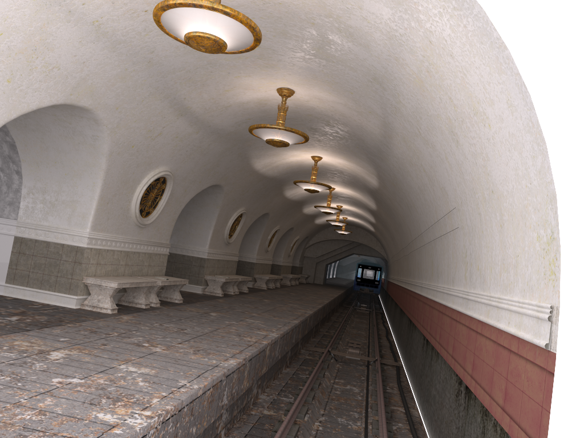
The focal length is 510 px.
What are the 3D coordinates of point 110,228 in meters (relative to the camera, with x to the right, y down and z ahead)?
(-3.13, 0.17, 8.74)

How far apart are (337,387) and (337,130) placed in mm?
5190

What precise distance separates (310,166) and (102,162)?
24.2 feet

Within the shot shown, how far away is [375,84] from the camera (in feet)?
20.9

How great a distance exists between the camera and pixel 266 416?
7358 millimetres

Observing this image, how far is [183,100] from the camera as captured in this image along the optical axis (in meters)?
8.07

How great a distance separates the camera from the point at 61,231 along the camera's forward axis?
8140mm

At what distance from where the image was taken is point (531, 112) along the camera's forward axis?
3090 mm

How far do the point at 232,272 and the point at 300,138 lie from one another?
31.1ft

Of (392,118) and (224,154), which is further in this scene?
(224,154)

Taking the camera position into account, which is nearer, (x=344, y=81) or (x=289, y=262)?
(x=344, y=81)

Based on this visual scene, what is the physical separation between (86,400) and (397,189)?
333 inches

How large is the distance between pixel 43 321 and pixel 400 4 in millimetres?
5636

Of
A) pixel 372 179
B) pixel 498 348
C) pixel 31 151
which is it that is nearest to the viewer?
pixel 498 348

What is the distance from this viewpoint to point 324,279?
115ft

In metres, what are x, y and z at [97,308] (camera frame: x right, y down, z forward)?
(-3.08, 1.42, 8.02)

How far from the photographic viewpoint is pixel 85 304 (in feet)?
26.4

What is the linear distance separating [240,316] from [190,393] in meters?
5.79

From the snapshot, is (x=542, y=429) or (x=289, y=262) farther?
(x=289, y=262)

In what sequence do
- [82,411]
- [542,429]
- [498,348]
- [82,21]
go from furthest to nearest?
1. [82,21]
2. [498,348]
3. [82,411]
4. [542,429]

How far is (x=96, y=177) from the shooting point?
26.3 feet

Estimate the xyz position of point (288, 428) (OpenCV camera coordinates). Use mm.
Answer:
(-41, 2753, 6643)

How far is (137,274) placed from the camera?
9963 millimetres
